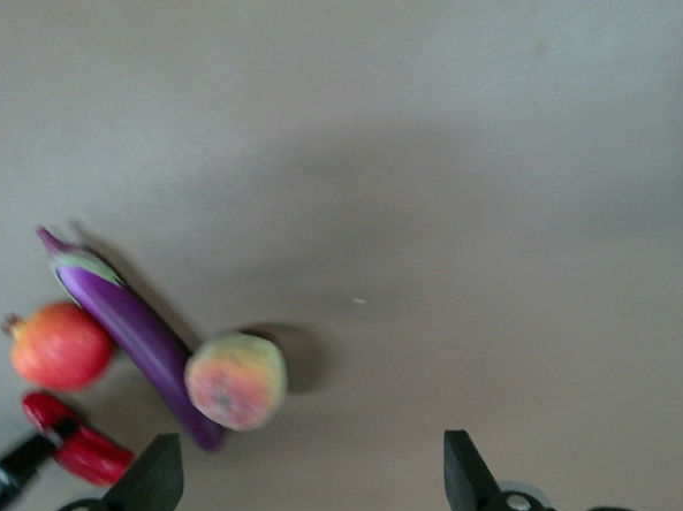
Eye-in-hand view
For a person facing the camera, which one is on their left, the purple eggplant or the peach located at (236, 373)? The peach
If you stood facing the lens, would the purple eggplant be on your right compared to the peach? Yes
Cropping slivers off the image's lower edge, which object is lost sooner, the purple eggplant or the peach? The peach
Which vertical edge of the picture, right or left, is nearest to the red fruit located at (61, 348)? Left
